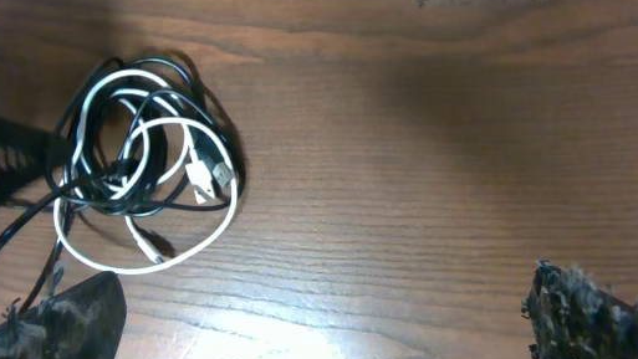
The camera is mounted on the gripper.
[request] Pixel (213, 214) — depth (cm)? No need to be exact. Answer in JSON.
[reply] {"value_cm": 26}
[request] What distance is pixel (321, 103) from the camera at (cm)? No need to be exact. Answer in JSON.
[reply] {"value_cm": 25}
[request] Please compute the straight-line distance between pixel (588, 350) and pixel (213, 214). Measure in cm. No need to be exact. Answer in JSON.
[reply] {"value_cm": 22}
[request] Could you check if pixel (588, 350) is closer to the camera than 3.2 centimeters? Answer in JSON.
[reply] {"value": false}
